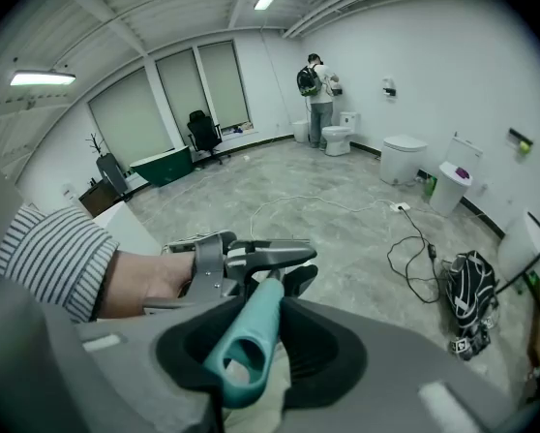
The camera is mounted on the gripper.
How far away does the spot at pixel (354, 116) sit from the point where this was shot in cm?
189

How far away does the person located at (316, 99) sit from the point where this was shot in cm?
205

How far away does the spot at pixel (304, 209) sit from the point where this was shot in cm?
130

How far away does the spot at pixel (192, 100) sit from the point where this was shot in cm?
249

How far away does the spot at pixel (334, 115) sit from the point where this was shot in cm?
261

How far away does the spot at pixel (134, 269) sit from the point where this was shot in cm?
10

